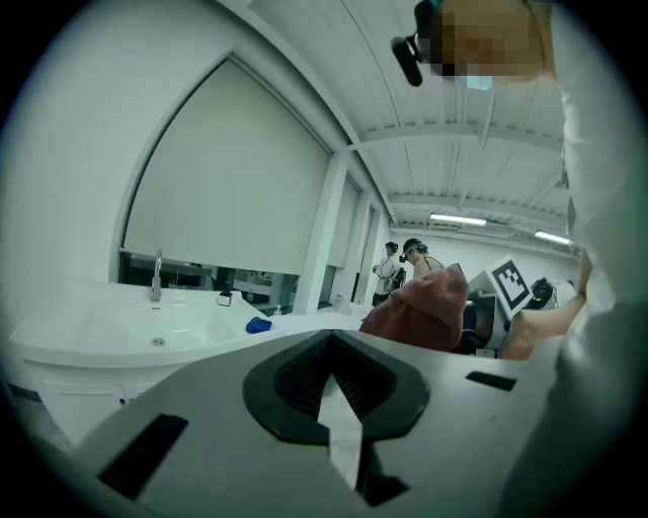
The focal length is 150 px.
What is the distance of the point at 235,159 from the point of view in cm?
82.8

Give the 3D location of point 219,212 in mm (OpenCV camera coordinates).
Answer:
(-673, -287, 832)

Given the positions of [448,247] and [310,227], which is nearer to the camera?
[310,227]

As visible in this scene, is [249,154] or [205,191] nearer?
[205,191]

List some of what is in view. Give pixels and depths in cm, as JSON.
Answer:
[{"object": "cloth", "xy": [421, 310], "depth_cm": 14.1}]

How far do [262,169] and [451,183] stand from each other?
236.7 cm

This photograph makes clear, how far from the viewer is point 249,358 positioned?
2.57 inches

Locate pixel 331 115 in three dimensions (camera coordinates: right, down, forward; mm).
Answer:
(57, -1394, 1171)

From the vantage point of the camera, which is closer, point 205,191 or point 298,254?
point 205,191

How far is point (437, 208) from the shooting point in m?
2.193

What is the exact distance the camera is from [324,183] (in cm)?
152.8

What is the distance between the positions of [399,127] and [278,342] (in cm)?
190.2

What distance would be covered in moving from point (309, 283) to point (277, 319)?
536 millimetres

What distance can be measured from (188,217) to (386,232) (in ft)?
10.273

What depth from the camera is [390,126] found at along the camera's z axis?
1239mm

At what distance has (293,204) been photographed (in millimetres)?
1286

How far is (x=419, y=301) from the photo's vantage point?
0.471ft

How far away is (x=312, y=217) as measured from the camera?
4.909 feet
